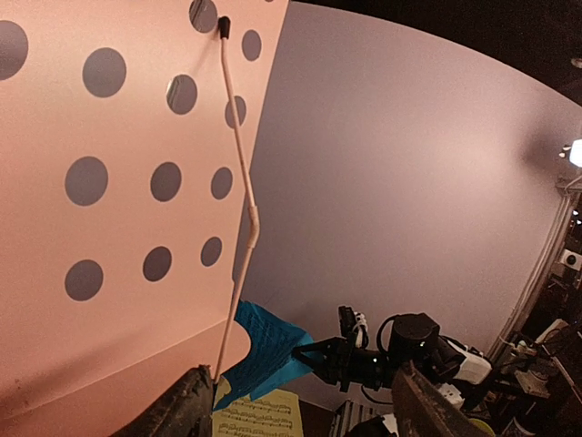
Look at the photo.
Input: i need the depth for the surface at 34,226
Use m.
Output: 0.081 m
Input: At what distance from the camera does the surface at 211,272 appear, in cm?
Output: 18.9 cm
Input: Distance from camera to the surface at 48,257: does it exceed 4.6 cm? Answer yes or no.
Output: Yes
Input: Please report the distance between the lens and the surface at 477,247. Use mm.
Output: 592 mm
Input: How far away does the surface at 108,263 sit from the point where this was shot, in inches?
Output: 4.7 in
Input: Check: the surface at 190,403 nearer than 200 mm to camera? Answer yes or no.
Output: Yes
